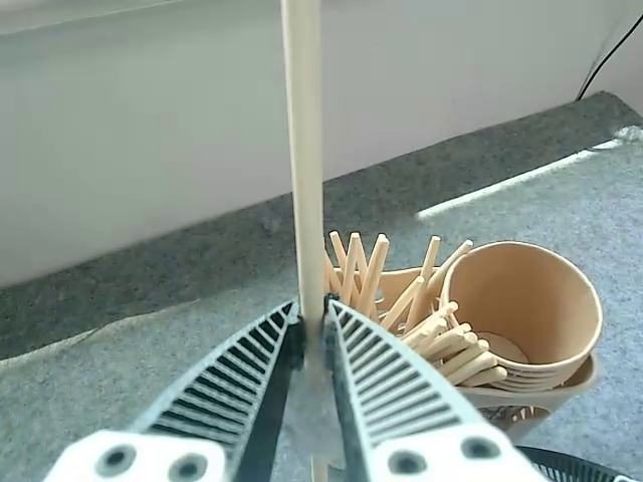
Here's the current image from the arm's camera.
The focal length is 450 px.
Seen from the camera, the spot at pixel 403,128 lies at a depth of 549 mm.
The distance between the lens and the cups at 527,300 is 259 mm.
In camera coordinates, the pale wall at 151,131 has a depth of 418 mm.
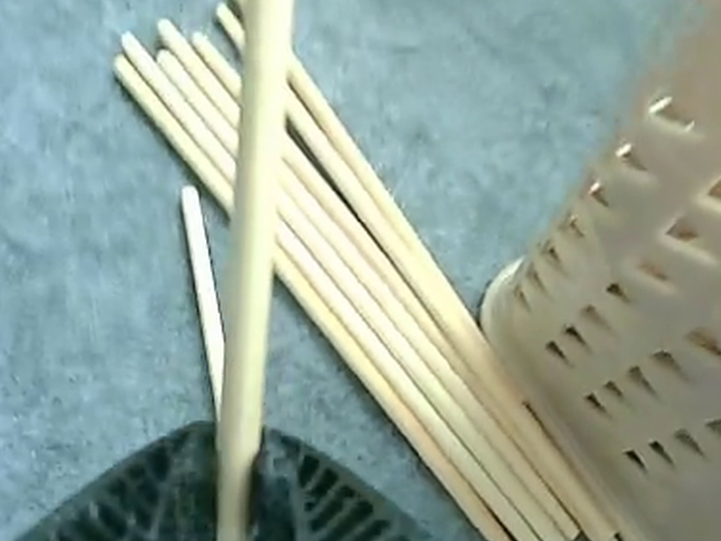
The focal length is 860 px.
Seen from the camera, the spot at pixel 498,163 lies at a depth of 270 mm.
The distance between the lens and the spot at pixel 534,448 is 236 mm.
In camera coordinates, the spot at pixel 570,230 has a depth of 184 mm.
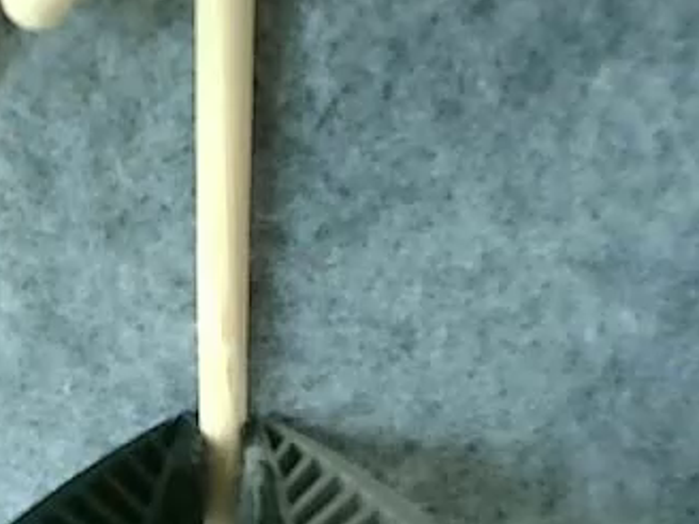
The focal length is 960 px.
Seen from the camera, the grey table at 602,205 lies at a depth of 105 mm.
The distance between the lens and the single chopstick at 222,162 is 99 mm.
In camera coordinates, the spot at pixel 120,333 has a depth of 109 mm.
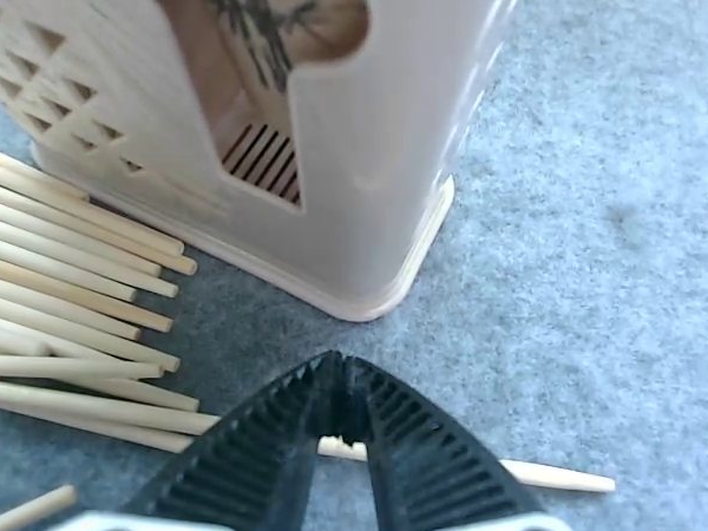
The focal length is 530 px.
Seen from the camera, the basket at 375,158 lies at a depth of 94 mm.
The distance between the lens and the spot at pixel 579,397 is 166 mm.
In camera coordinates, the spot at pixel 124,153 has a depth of 147 mm.
